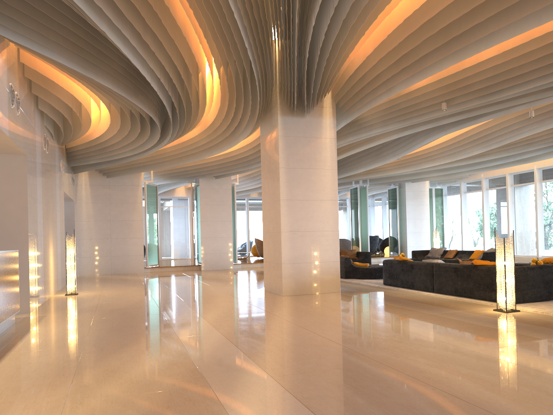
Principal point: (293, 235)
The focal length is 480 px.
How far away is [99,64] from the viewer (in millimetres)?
6907

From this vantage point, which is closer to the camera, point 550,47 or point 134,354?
point 134,354

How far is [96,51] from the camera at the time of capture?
6753 mm

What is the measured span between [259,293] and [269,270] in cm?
54

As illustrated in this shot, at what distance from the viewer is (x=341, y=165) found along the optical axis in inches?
717

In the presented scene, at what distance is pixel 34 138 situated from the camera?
28.5ft

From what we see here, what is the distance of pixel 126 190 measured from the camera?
17701mm

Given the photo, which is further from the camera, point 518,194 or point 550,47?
point 518,194

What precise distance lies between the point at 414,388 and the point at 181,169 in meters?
15.6

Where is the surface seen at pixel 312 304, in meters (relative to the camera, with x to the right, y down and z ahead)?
(0.32, 1.16, 8.03)

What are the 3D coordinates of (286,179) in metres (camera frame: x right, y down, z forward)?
(-0.13, -1.09, 9.38)

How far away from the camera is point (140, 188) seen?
1788 cm

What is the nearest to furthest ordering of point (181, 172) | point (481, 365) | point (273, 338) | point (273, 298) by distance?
point (481, 365) < point (273, 338) < point (273, 298) < point (181, 172)

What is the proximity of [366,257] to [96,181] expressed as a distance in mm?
10112

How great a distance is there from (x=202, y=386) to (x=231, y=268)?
15186 millimetres

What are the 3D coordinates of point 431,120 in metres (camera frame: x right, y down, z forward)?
(3.05, -2.54, 10.58)

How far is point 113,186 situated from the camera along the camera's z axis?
1755 centimetres

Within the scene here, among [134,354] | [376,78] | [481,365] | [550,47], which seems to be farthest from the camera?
[376,78]

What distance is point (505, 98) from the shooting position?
337 inches

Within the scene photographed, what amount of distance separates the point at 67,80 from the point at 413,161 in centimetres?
1179

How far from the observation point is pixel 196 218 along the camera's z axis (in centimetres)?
1912

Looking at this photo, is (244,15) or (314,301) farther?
(314,301)

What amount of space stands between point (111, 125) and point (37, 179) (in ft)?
12.3
